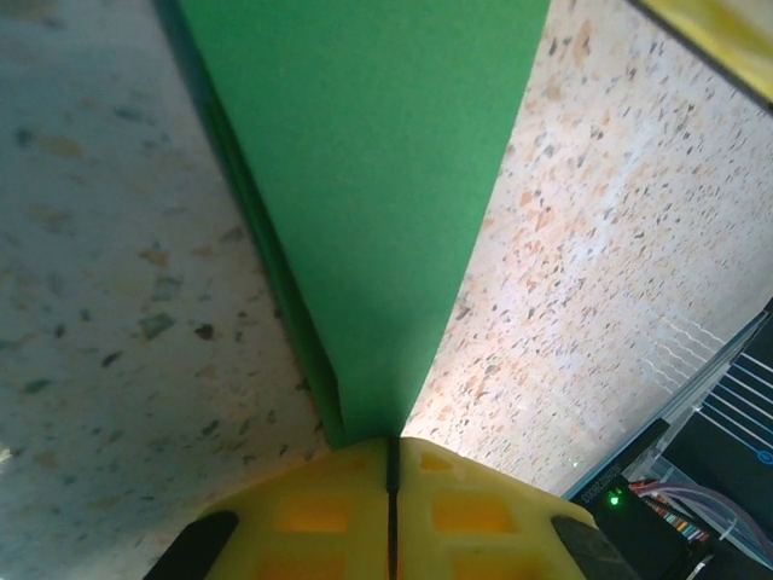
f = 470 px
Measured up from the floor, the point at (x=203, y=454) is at 0 inches.
